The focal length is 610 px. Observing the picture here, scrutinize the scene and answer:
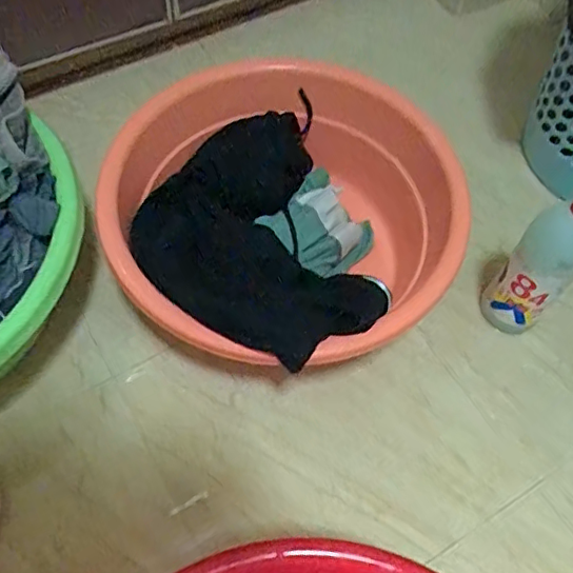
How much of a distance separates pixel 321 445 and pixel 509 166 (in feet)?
1.38

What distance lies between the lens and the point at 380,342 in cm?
50.6

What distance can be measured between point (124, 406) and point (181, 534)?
129mm

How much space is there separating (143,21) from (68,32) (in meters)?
0.10

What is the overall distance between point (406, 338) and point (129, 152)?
0.33m

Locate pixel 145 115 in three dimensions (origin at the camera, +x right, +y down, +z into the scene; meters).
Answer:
(-0.139, -0.169, 0.599)

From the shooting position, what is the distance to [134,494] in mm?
557

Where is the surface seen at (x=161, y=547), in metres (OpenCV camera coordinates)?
(-0.112, 0.234, 0.544)

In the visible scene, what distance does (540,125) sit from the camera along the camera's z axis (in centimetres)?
69.4

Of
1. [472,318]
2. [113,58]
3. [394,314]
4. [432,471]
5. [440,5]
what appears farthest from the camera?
[440,5]

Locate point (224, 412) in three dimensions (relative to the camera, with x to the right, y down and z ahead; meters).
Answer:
(-0.060, 0.122, 0.586)

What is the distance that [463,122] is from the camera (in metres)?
0.83

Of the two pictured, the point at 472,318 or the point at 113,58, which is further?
the point at 113,58

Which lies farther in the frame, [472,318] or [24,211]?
[472,318]

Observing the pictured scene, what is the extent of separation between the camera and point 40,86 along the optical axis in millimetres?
748

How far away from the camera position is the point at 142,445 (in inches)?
22.47

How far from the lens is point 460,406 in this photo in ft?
1.97

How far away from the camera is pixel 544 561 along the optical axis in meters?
0.53

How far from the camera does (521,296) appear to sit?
1.881ft

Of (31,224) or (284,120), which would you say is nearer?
(31,224)

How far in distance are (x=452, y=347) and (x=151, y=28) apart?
0.53 meters

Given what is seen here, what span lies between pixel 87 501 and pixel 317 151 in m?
0.44

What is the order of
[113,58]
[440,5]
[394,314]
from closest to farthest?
[394,314] < [113,58] < [440,5]
